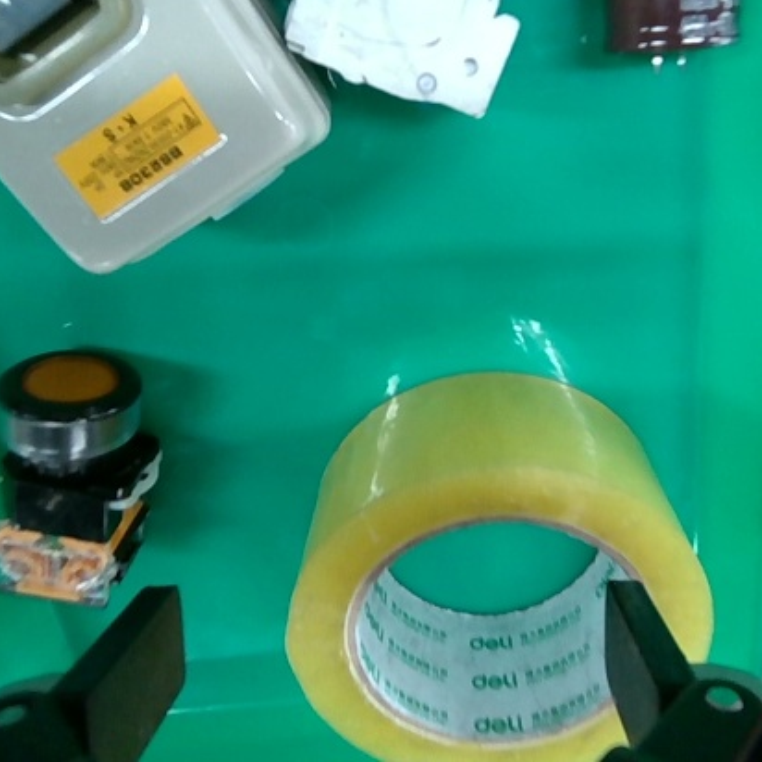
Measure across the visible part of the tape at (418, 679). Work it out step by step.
Actual size ≈ 10.0 cm
Opposite edges: (302, 567), (700, 567)
Size in pixels = 700 − 302 = 398 px
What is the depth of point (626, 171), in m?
0.187
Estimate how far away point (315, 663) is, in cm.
19.0
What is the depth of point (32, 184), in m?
0.136
